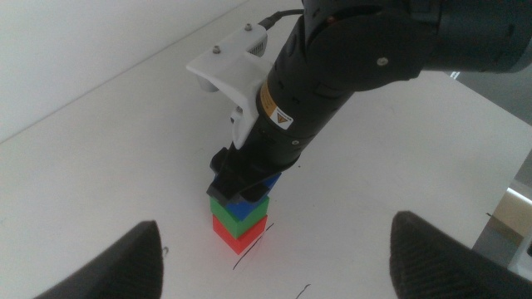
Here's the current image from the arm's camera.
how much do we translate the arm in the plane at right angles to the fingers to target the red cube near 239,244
Shift 0.037 metres to the left and 0.215 metres down.
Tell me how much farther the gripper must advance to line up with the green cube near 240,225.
Around 0.265 metres to go.
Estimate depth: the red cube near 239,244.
I'd estimate 0.473 metres.
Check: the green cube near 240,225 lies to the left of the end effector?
yes
